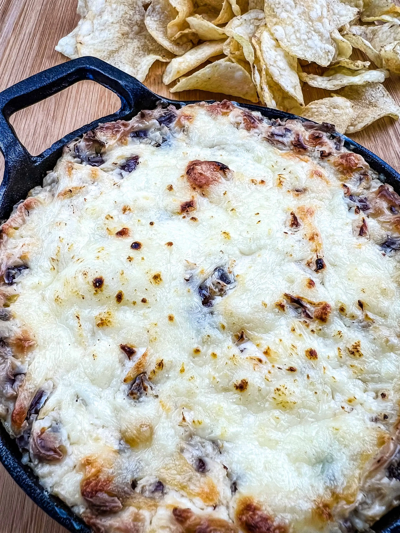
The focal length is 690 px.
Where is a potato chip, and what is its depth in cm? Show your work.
Location: (220, 80)
Edge pixels: (182, 78), (253, 84)
Size in the image = sqrt((253 - 182)^2 + (84 - 78)^2) = 71 px
Real size: about 4.9 cm
Depth = focal length * real size / size in the image = 690 * 4.9 / 71 = 47.6 cm
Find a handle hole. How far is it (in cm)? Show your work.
Location: (63, 114)
Edge pixels: (17, 134), (112, 91)
Size in the image = sqrt((112 - 17)^2 + (134 - 91)^2) = 104 px
Real size: about 7.5 cm
Depth = focal length * real size / size in the image = 690 * 7.5 / 104 = 49.8 cm
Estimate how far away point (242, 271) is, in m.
0.332
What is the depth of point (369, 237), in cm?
34.2
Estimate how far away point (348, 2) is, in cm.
48.8
